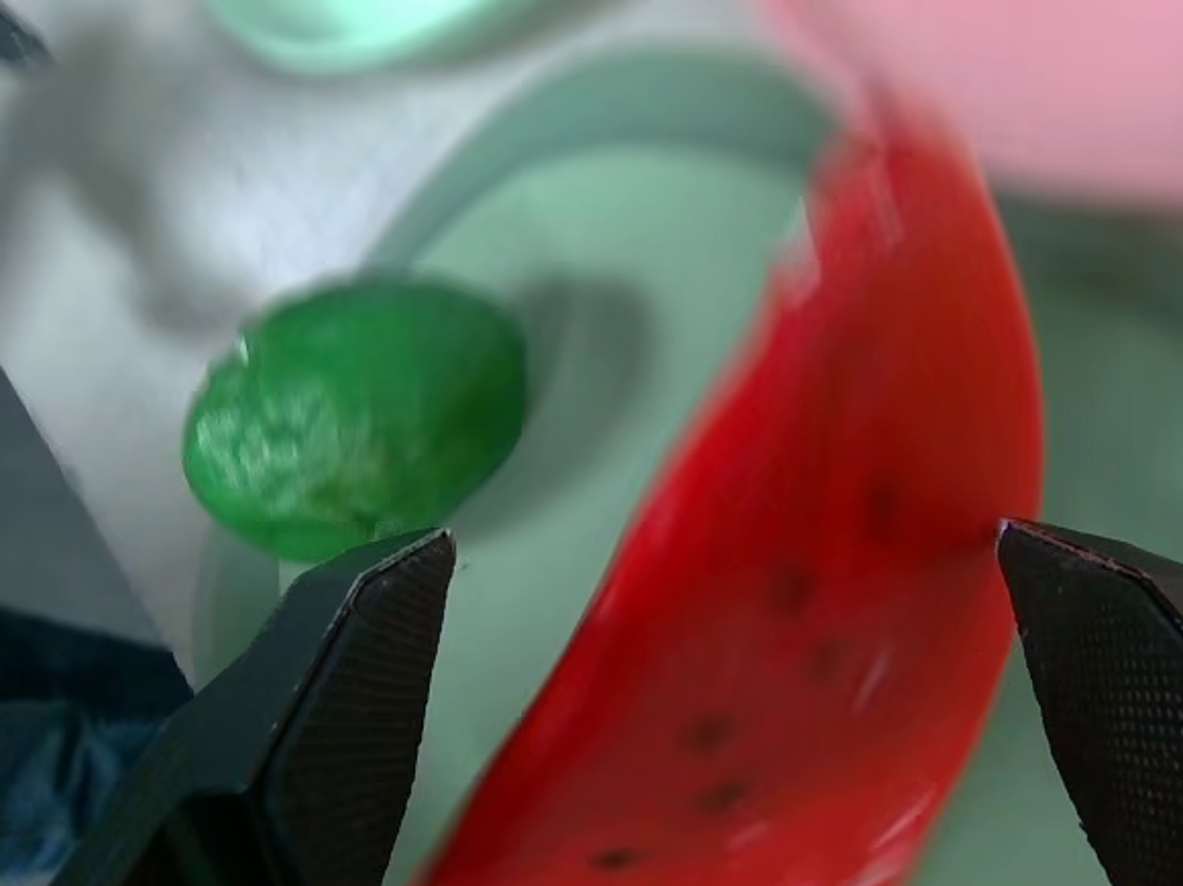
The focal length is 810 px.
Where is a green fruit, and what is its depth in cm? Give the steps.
Pixel: (359, 408)
Edge pixels: (183, 467), (523, 361)
Size in the image = √((523 − 183)² + (467 − 361)²) = 356 px
Actual size ≈ 6.9 cm
Depth = focal length × actual size / size in the image = 810 × 6.9 / 356 = 15.7 cm
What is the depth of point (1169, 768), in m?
0.07
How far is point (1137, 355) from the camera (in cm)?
12.7
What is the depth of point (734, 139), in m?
0.17
